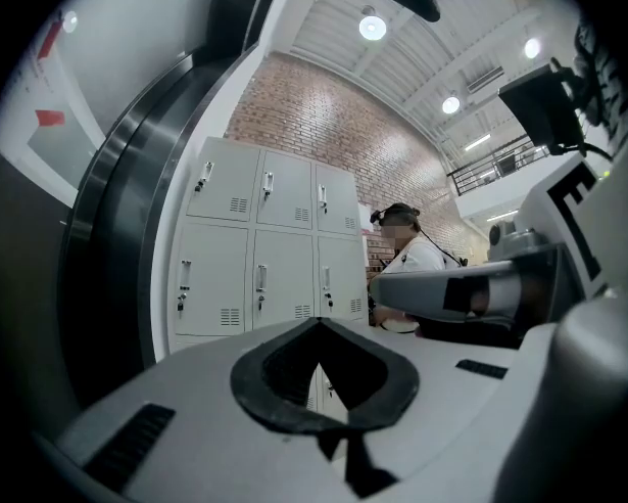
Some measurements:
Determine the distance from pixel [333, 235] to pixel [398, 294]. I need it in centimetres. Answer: That's roughly 68 cm.
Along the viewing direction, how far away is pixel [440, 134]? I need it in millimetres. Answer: The camera is 3331 mm from pixel [440, 134].
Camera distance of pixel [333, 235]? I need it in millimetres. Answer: About 768 mm from the camera.
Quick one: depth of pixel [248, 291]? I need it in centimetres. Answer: It's roughly 55 cm from the lens.
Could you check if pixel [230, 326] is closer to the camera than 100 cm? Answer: Yep.
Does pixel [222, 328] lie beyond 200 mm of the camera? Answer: Yep.
